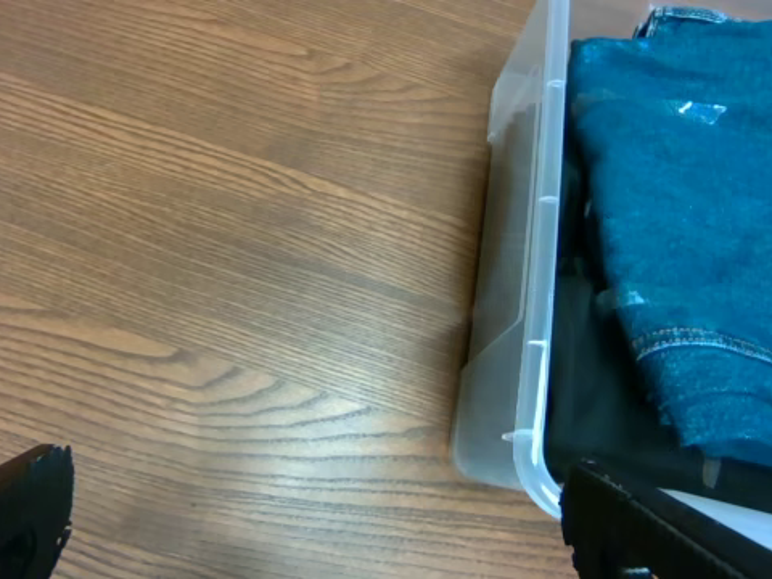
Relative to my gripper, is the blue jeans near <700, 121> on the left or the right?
Right

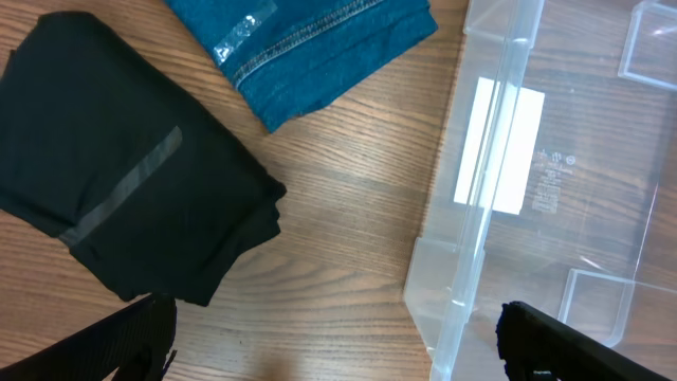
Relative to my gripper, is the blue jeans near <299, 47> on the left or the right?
Left

